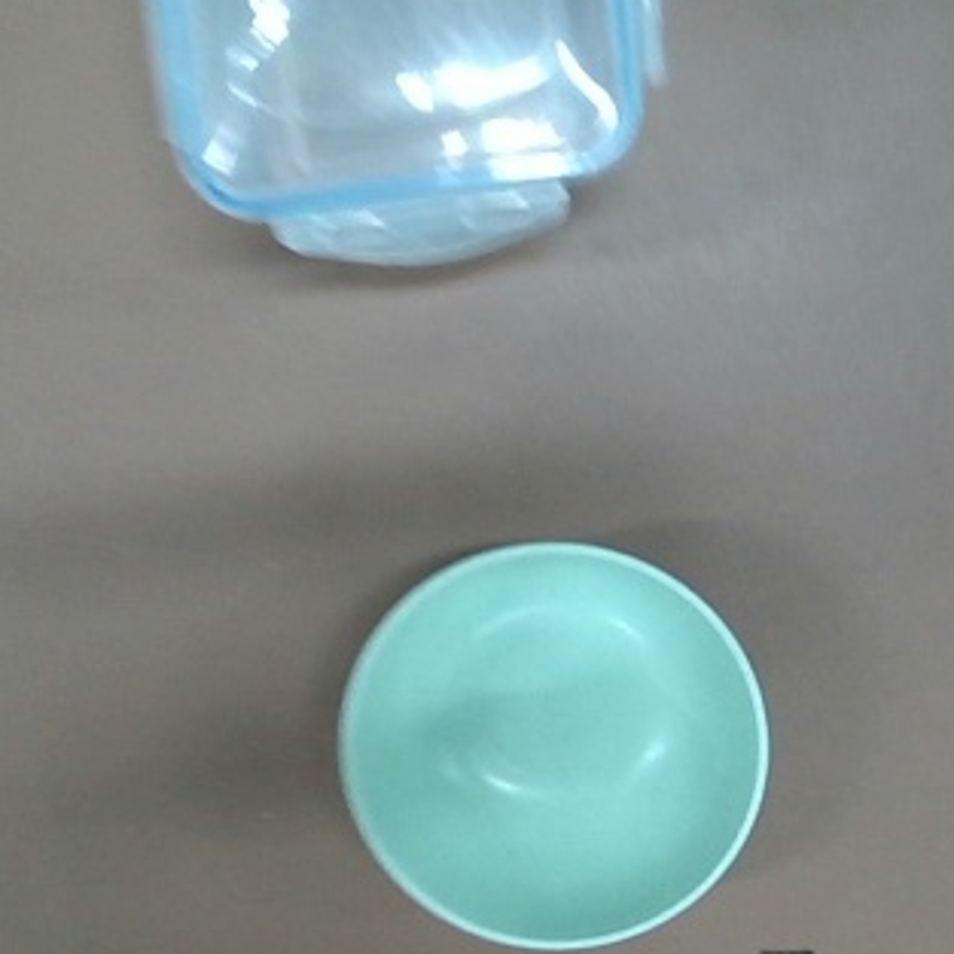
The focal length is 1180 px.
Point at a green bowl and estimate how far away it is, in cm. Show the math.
Position in the image: (553, 723)
Edge pixels: (339, 746), (766, 746)
Size in the image = 766 − 339 = 427 px
Actual size ≈ 13.8 cm
Depth = focal length × actual size ÷ size in the image = 1180 × 13.8 ÷ 427 = 38.1 cm
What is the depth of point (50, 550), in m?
0.422
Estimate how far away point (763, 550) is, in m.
0.408
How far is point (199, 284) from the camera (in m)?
0.404
